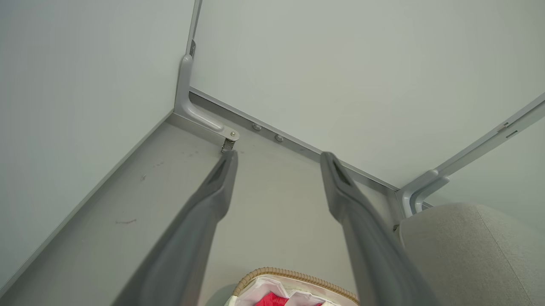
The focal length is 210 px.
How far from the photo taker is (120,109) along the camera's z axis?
0.358 m

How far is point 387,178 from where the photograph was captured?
849 mm

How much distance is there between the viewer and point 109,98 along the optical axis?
0.315 m

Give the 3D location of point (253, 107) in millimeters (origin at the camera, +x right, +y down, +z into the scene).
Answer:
(-66, -134, 720)

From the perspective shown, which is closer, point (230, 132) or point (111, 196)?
point (111, 196)

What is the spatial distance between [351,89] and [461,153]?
1.599 feet

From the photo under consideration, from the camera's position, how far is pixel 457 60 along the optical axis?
52.7cm

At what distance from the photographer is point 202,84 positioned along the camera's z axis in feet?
2.268

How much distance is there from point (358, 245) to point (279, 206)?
1.982 feet

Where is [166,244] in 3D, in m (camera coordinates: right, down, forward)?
(-0.032, 0.029, 0.061)

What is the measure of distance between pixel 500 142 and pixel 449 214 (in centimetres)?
37.2

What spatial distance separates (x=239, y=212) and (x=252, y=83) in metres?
0.397

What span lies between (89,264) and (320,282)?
0.445m

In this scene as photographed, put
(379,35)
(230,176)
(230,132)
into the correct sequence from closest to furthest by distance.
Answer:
(230,176) < (379,35) < (230,132)

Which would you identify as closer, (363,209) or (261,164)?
(363,209)

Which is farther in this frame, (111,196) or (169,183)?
(169,183)

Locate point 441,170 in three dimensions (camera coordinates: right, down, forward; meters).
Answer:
(0.645, 0.094, 0.779)

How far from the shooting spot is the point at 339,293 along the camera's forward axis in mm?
398

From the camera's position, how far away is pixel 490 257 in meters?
0.426

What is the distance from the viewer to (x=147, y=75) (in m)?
0.392

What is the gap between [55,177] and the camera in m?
0.275

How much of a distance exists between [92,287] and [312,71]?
70.3 cm

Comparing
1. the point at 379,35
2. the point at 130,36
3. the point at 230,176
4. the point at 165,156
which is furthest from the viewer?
the point at 165,156
